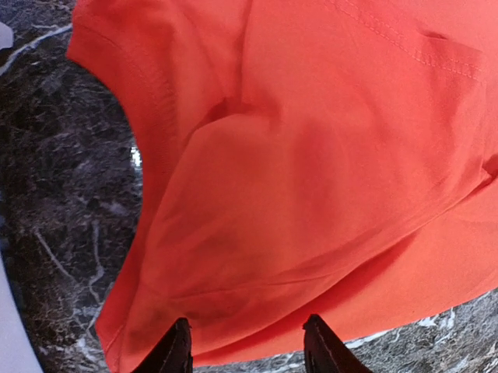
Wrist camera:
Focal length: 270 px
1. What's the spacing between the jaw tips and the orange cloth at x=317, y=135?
Roughly 8.9 cm.
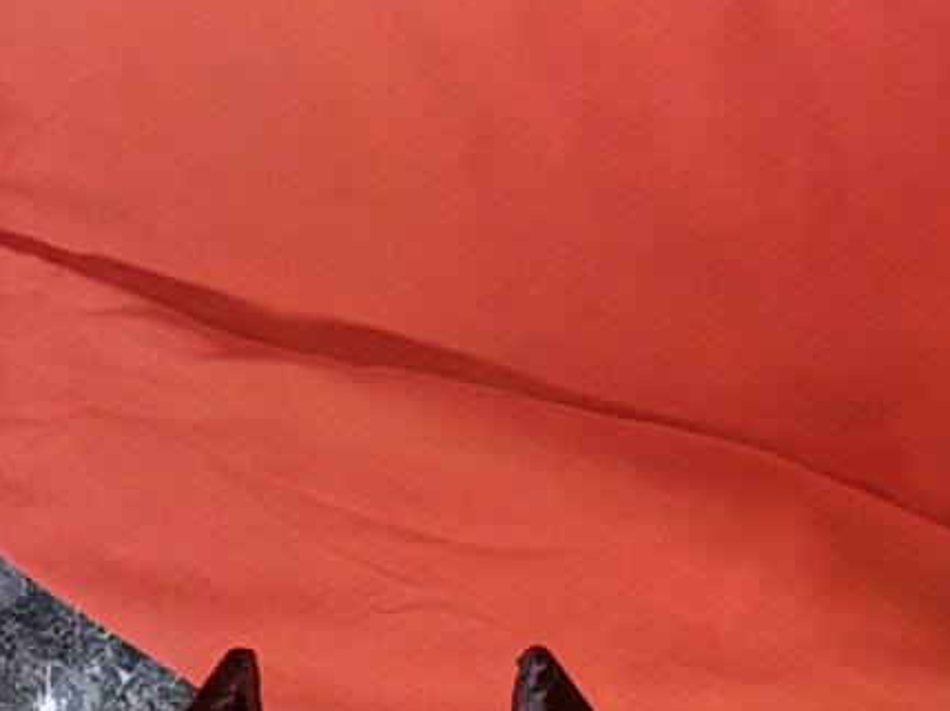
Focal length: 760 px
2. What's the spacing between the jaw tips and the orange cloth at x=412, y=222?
Roughly 9.2 cm.
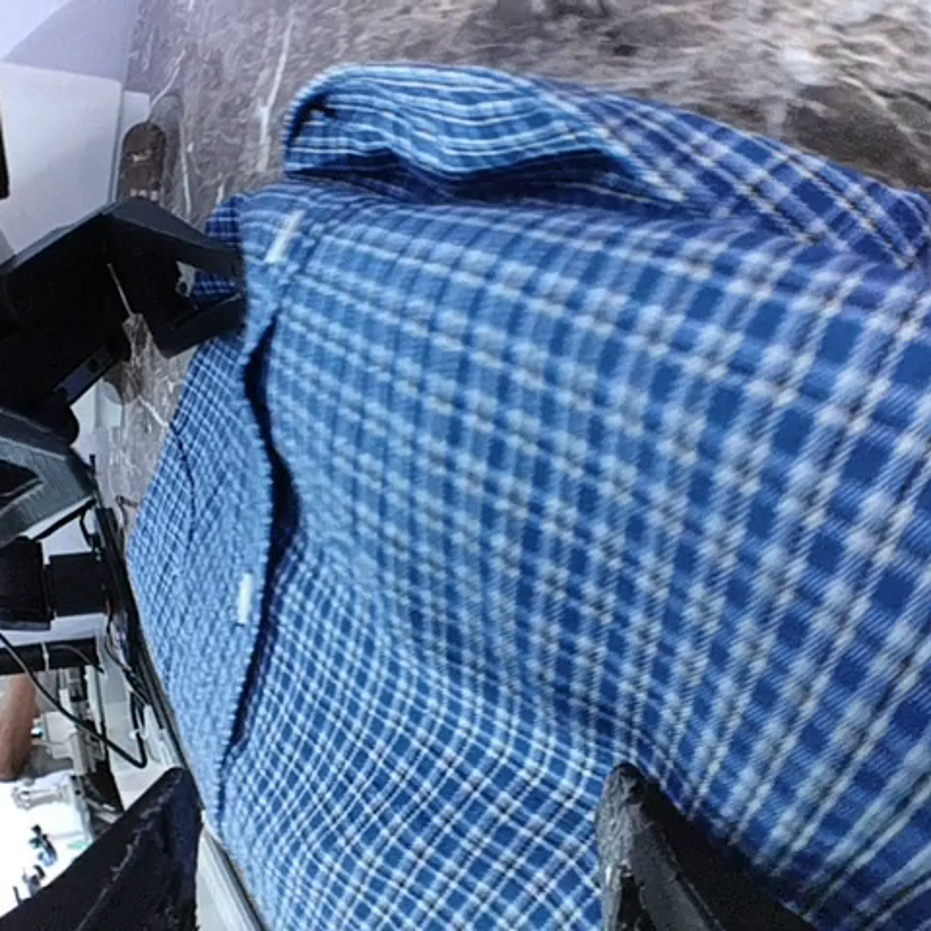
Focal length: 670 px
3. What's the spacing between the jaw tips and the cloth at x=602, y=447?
Roughly 6.2 cm.
